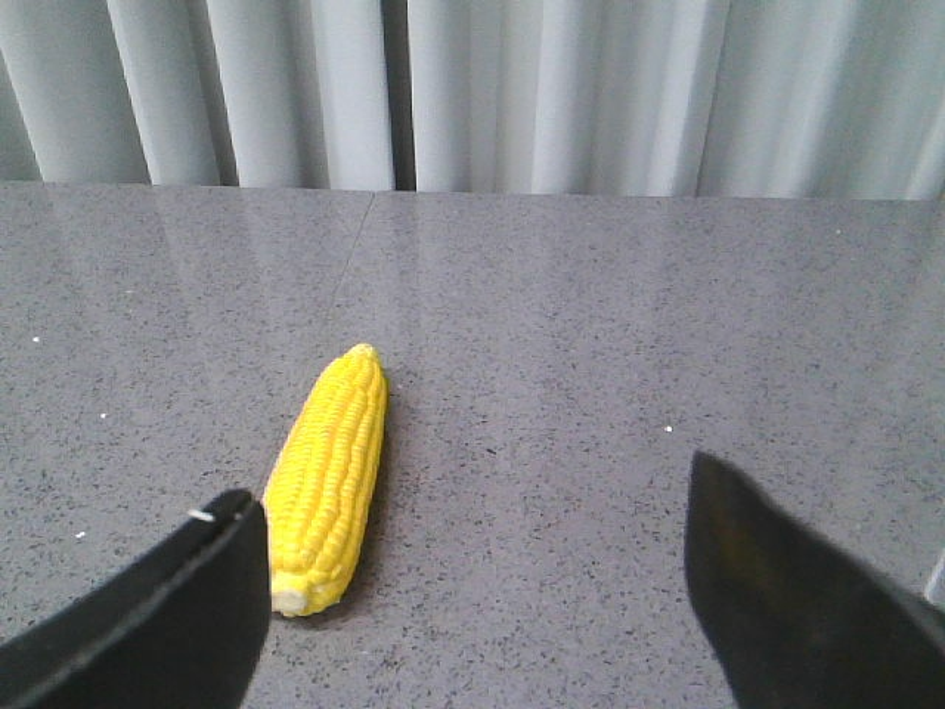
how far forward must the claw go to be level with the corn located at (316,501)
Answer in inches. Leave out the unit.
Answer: 6.9
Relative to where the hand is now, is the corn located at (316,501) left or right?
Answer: left
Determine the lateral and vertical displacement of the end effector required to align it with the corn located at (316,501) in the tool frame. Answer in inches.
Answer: 2.8 to the left, 4.3 down
